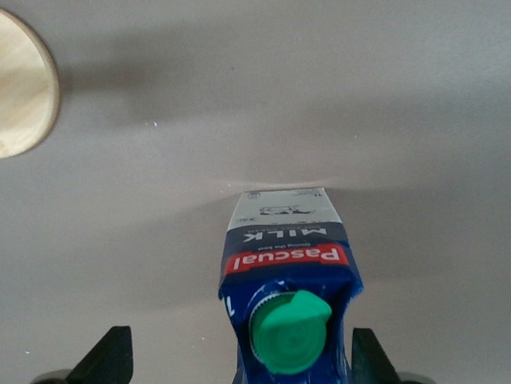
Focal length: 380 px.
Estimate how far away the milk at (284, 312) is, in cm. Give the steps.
Real span ≈ 5.1 cm
Edge pixels: (226, 312), (344, 313)
Span in the image = √((344 - 226)² + (313 - 312)²) = 118 px
Distance from the camera = focal length × real span / span in the image = 380 × 5.1 / 118 = 16.4 cm
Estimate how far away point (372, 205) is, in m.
0.344
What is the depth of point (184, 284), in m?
0.366
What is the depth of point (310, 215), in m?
0.243
